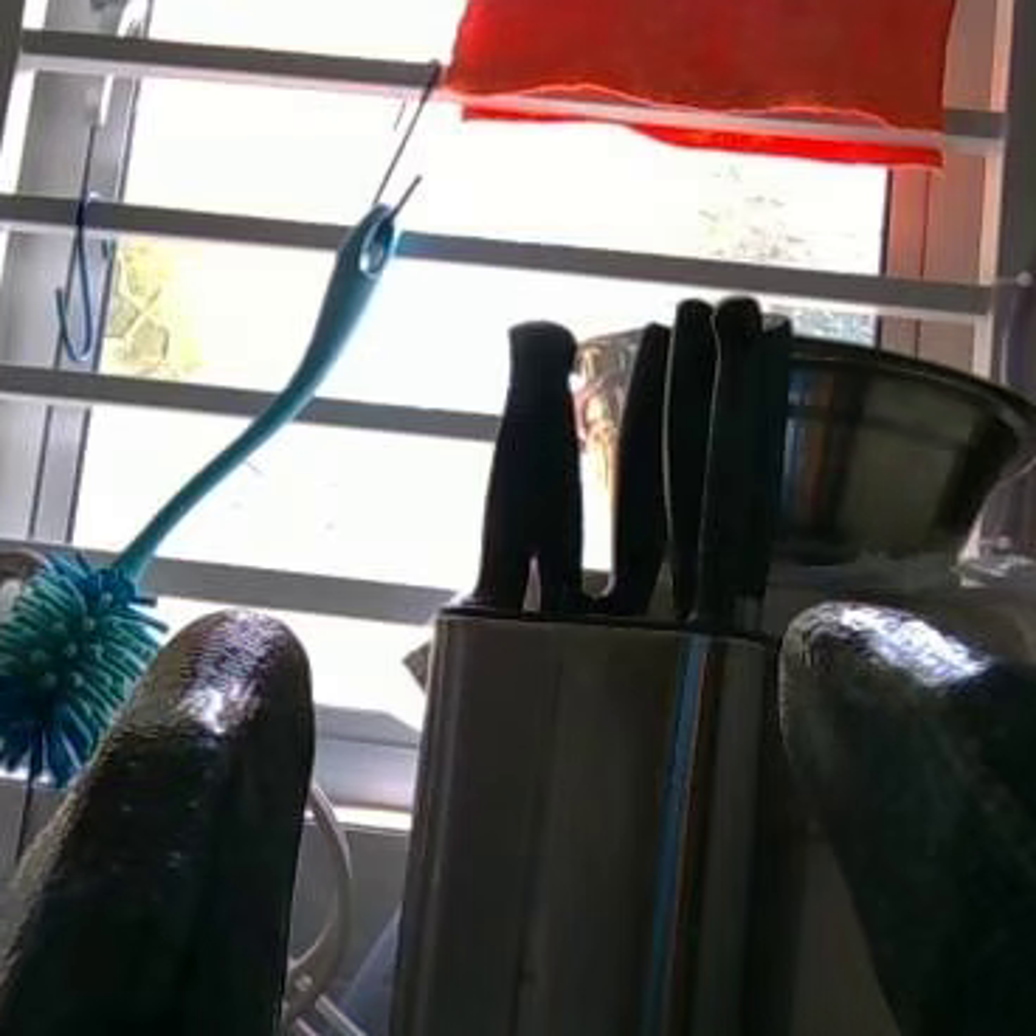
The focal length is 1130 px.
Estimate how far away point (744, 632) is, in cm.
32.6
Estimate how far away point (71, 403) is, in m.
0.675
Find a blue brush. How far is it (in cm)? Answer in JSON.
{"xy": [66, 674], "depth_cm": 43.5}
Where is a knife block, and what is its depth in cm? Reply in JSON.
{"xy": [567, 896], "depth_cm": 32.5}
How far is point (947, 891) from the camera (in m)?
0.073
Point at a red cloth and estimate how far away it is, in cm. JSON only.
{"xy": [710, 26], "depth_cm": 66.4}
